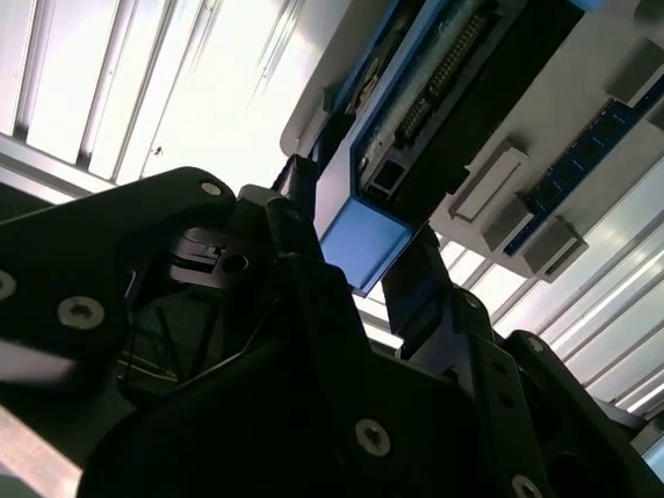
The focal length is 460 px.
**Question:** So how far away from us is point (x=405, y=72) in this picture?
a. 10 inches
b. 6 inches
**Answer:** b

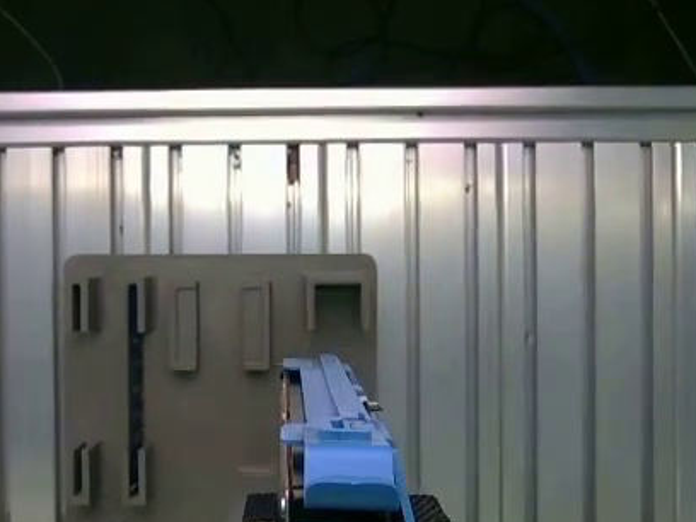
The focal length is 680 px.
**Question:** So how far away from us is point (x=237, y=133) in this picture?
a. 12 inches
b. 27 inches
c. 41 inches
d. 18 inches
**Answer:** d

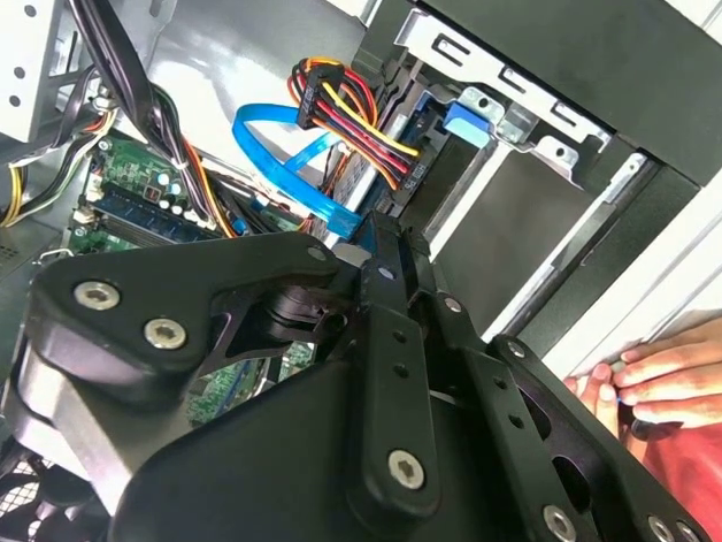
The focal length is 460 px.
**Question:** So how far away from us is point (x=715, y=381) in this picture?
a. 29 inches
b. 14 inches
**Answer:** b

